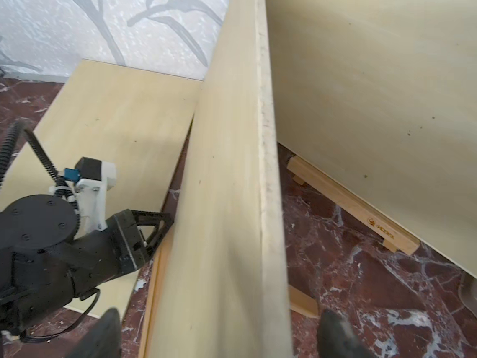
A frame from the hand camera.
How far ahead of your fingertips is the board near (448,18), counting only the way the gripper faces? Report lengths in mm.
242 mm.
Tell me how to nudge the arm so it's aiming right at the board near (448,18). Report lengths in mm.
Right: 223 mm, then up: 80 mm.
